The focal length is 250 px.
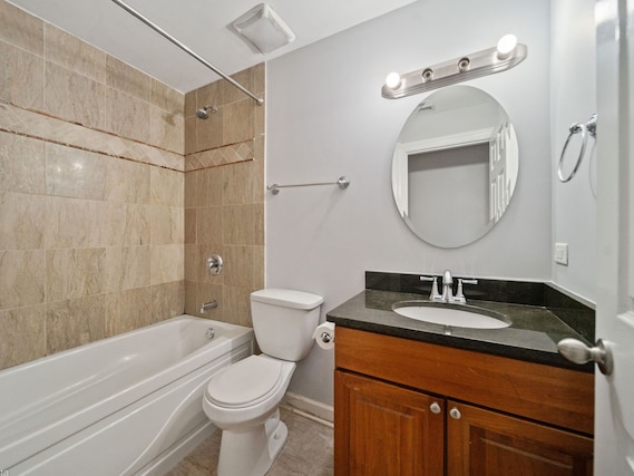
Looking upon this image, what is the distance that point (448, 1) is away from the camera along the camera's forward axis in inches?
52.0

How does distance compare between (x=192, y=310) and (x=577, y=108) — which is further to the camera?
(x=192, y=310)

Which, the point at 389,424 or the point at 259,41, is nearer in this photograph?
the point at 389,424

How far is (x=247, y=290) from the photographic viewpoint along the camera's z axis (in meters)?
1.88

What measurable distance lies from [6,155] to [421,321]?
2233 mm

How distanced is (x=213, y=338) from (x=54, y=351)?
3.08 feet

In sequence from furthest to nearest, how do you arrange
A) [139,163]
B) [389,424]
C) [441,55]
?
[139,163]
[441,55]
[389,424]

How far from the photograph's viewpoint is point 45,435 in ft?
2.84

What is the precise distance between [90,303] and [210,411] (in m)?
1.21

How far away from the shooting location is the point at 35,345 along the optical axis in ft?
4.49

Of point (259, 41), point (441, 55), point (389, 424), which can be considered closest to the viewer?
point (389, 424)

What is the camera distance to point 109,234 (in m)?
1.70

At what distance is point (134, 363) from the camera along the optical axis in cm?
174

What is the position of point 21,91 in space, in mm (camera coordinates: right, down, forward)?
(-1671, -823, 1310)

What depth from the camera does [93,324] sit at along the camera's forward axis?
162 cm

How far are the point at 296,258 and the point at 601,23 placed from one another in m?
1.48

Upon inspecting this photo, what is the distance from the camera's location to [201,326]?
2.01m

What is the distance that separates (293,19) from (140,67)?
126cm

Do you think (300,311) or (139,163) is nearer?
(300,311)

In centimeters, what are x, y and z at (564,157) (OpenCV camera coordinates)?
(95, -31, 104)

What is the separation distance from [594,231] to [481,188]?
483 millimetres

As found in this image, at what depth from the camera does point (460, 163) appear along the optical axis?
4.31 feet

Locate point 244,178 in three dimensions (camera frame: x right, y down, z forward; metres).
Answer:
(-0.56, -0.45, 1.89)
